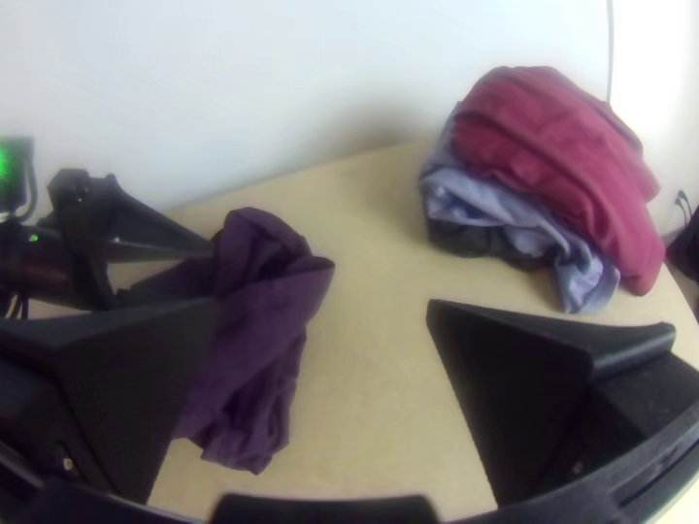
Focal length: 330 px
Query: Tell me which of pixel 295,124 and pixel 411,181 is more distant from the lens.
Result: Pixel 295,124
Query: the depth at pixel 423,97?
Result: Roughly 53.7 centimeters
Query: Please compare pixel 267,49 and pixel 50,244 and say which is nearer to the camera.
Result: Pixel 50,244
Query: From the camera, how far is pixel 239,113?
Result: Roughly 52.8 centimeters
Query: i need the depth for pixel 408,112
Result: Roughly 55.8 centimeters
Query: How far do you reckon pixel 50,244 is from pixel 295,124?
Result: Roughly 48.5 centimeters
